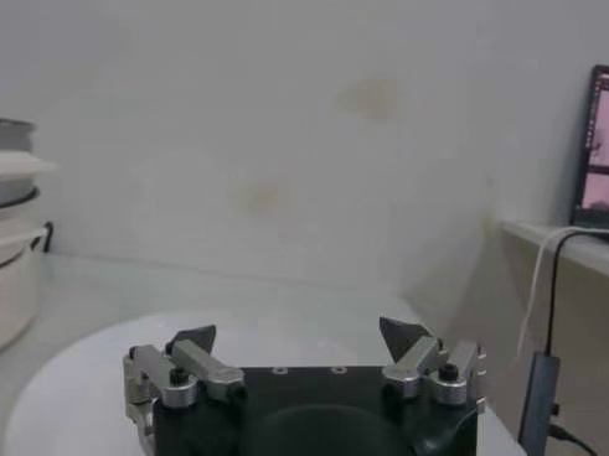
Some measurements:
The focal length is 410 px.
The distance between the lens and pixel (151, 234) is 67.1 cm.
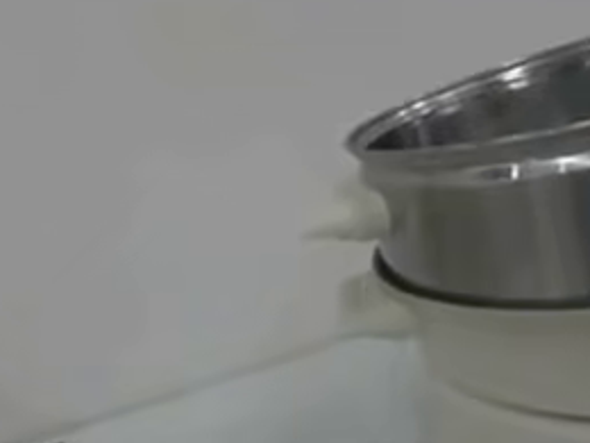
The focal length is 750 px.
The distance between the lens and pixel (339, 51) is 67.6 cm.
